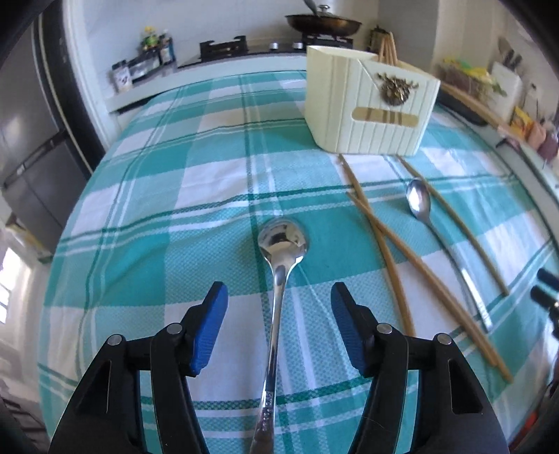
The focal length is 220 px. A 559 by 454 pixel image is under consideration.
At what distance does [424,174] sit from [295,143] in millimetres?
180

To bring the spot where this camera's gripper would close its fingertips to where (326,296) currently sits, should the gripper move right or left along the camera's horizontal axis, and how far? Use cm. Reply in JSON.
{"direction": "right", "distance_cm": 3.6}

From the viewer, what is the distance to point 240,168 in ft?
0.773

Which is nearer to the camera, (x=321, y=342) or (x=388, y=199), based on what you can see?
(x=321, y=342)

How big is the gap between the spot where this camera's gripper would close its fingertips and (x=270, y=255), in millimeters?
31

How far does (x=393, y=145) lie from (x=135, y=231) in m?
0.323

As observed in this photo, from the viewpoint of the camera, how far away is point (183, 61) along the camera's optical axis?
62.7cm

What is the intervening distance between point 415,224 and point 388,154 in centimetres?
11.7

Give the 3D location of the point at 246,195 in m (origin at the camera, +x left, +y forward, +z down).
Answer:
(0.031, 0.210, -0.035)

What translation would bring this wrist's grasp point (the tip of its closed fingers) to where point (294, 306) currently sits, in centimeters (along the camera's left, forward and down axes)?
(-1.2, 1.5, 1.8)

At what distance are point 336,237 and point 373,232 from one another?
0.036 meters

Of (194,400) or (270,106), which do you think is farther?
(270,106)

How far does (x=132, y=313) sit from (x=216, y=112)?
0.352 metres

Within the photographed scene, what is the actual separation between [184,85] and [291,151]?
0.500 meters

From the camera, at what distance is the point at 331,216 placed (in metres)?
0.192

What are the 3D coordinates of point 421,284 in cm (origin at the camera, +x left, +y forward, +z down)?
(-12.1, 14.8, 4.5)

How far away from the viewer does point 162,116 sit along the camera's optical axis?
14.54 inches

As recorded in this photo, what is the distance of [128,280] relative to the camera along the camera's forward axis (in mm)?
155

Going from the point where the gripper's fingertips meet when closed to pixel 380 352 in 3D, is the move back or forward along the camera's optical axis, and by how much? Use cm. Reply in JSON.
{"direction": "back", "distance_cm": 6.8}

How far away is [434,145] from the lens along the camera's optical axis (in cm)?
28.4

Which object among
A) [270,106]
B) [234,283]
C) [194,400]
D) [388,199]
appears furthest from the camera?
[270,106]

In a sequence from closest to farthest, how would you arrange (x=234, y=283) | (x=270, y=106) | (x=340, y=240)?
(x=234, y=283) < (x=340, y=240) < (x=270, y=106)

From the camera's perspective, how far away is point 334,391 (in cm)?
10.8

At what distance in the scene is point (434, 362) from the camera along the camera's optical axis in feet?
0.164

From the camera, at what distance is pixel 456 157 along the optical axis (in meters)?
0.267

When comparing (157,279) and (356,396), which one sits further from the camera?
(157,279)

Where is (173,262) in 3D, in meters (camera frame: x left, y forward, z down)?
(0.088, 0.167, 0.027)
